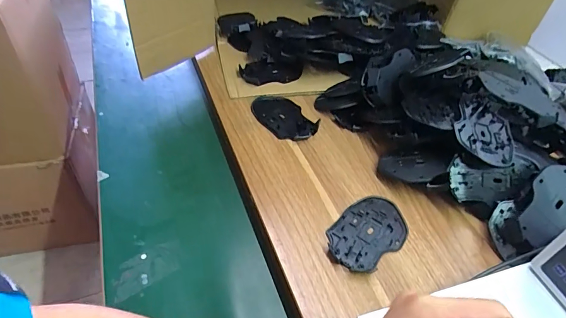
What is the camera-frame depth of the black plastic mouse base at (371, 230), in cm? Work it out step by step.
Opposite edges: (332, 260), (397, 207)
Actual size across the line of sight: about 9.8 cm
Apparent size = sqrt((397 - 332)^2 + (260 - 207)^2) = 84 px
Focal length: about 370 px
Distance = focal length * actual size / apparent size = 370 * 9.8 / 84 = 43.2 cm
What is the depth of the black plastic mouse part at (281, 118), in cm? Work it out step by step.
Opposite edges: (254, 99), (311, 136)
Actual size across the line of sight: about 10.6 cm
Apparent size = sqrt((311 - 254)^2 + (136 - 99)^2) = 68 px
Distance = focal length * actual size / apparent size = 370 * 10.6 / 68 = 57.7 cm
